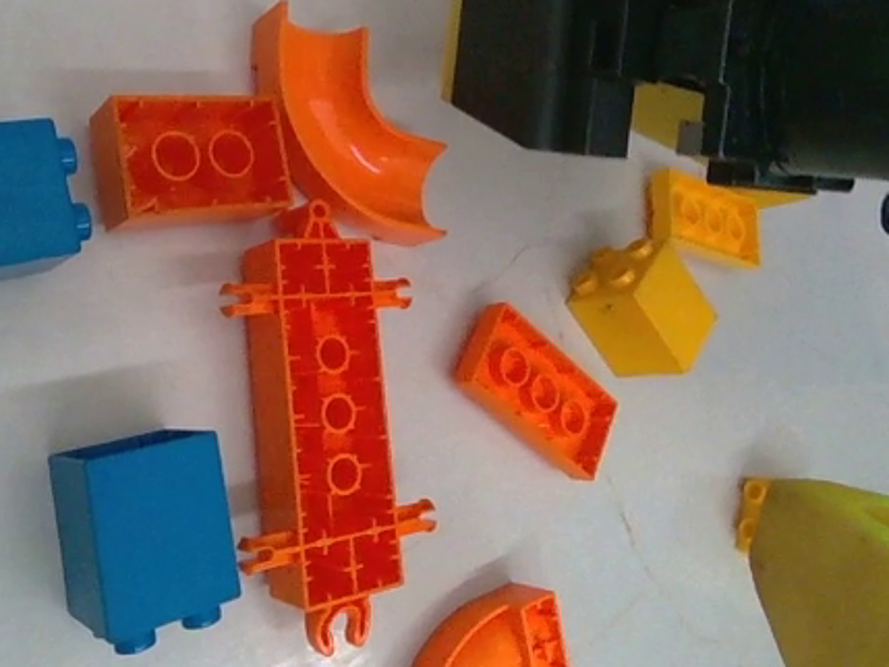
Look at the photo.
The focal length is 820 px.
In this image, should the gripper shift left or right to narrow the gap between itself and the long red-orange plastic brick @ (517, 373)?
right
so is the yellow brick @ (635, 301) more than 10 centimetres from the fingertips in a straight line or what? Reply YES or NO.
YES
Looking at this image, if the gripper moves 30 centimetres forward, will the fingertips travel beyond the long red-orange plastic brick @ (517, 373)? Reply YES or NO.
YES
